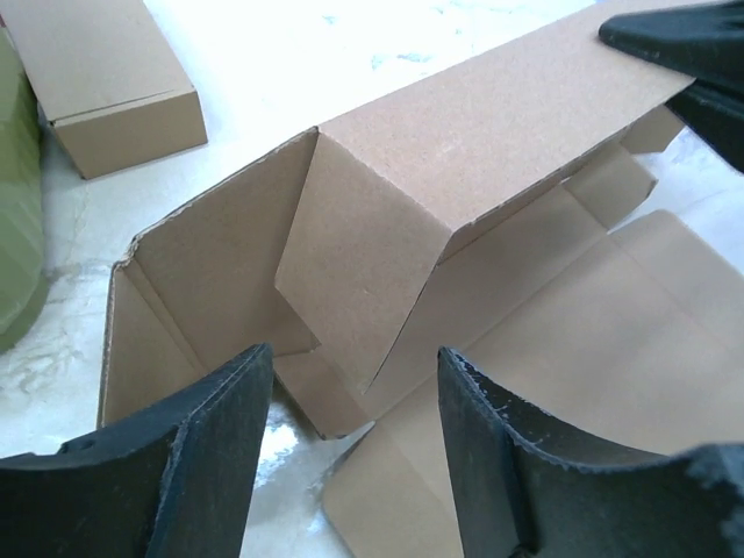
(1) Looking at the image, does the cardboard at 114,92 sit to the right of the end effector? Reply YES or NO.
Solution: NO
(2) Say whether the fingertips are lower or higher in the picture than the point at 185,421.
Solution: higher
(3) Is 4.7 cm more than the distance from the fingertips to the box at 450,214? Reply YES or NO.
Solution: NO
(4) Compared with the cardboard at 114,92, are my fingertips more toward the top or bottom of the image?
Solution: bottom
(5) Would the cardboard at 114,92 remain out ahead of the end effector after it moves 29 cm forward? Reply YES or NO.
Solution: NO
